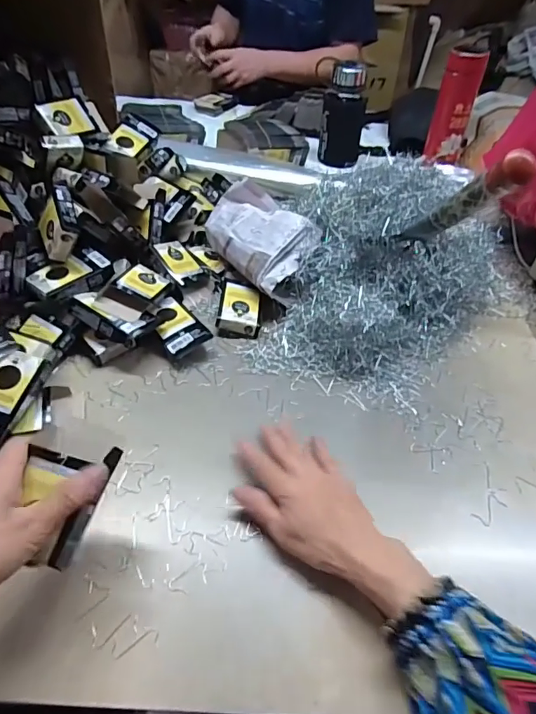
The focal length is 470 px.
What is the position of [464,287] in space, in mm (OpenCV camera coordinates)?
(247, -87, 589)

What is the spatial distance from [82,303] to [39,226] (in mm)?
110

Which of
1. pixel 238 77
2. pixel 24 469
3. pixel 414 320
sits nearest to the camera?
pixel 24 469

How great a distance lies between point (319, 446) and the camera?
0.474m

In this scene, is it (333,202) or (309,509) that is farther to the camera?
(333,202)

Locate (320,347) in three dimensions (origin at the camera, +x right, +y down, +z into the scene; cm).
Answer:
(6.5, -1.2, 57.7)

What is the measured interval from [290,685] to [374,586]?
9.5 centimetres

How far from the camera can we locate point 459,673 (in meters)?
0.292

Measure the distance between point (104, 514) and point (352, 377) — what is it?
30.1 cm

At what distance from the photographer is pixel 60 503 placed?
12.19 inches

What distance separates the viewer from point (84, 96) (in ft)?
2.298

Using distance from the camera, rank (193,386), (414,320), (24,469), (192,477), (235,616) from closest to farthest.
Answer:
(24,469)
(235,616)
(192,477)
(193,386)
(414,320)

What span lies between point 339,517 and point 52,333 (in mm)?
370

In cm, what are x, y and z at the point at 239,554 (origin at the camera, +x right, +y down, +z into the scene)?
(-2.4, 17.0, 40.4)

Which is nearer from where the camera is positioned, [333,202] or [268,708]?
[268,708]

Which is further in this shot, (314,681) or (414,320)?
(414,320)

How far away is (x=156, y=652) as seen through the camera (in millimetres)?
355

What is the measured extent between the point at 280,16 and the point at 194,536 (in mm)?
1336

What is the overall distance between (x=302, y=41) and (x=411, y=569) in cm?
133.1

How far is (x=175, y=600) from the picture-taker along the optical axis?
37.8 cm

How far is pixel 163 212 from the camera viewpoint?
25.65 inches

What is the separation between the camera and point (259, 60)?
1156 millimetres

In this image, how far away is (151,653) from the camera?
0.354 m
